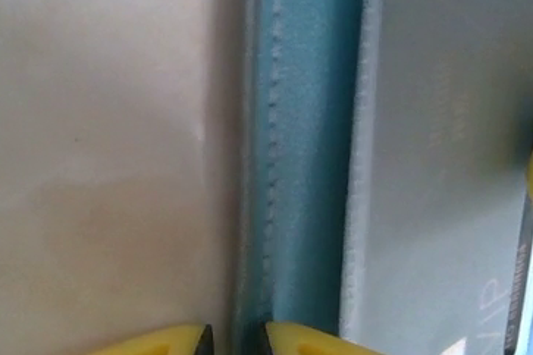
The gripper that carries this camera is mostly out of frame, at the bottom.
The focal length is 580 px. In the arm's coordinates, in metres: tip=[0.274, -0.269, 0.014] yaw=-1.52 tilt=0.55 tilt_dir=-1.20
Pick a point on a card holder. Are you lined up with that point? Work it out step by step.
Card holder: at (276, 74)
Spot straight below the gripper: (234, 347)
Offset right in the image: about 0.004 m
Offset up in the image: about 0.045 m
Image right, in the arm's axes = (cos(yaw), sin(yaw)) = (cos(-1.52), sin(-1.52)) = (0.051, -0.999)
Image up, in the arm's axes = (-sin(yaw), cos(yaw)) = (0.999, 0.051)
Move = offset right * image right + offset up * image up = 0.004 * (0.051, -0.999) + 0.045 * (0.999, 0.051) = (0.045, -0.002) m
Goal = tip + move = (0.274, -0.269) + (0.045, -0.002) = (0.319, -0.271) m
Length of the move = sqrt(0.045^2 + (-0.002)^2) = 0.045 m
Lined up (within 0.02 m)? 0.045 >= 0.02, so no
